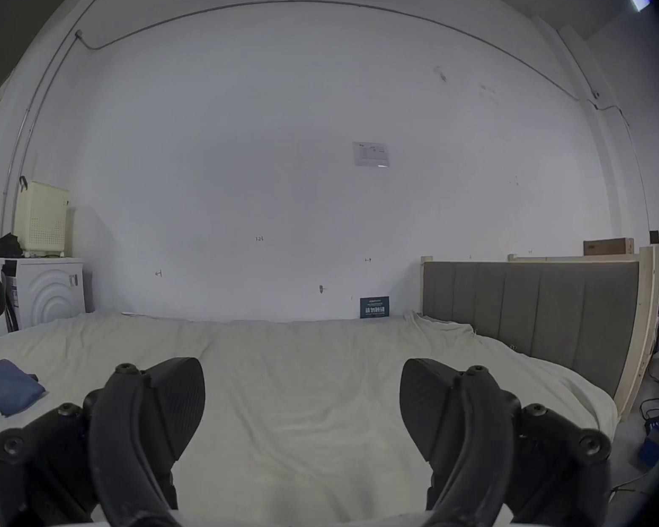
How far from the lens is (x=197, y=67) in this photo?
1.190 meters

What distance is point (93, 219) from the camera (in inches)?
43.58

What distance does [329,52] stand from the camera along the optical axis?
1.327 m

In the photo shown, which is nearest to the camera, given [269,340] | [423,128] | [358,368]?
[358,368]

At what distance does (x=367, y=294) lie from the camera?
1.365 meters

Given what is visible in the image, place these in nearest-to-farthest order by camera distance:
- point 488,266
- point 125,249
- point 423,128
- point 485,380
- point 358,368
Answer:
1. point 485,380
2. point 358,368
3. point 488,266
4. point 125,249
5. point 423,128

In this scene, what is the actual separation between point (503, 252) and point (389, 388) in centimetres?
154.4

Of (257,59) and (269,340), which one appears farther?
(257,59)

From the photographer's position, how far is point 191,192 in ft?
3.999

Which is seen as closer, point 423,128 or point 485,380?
point 485,380

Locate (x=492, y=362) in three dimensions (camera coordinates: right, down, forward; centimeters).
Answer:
(48.4, 29.0, 57.0)

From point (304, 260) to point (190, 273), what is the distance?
0.669 meters

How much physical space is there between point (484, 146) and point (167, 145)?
228.6 cm

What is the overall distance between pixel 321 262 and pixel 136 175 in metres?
1.344

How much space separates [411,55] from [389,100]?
63.6cm

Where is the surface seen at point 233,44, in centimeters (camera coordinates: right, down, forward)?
(-68.3, -169.8, 122.6)

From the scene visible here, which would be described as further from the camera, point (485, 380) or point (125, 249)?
point (125, 249)

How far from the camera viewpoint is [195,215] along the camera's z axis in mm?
1225

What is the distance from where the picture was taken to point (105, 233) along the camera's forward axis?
1.128 metres

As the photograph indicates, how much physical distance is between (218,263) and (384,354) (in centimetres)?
98.5

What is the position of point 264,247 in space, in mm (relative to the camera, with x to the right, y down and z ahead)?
(-354, -85, 1284)

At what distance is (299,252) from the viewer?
1.311 meters

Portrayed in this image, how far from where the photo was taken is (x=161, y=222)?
119.4 centimetres
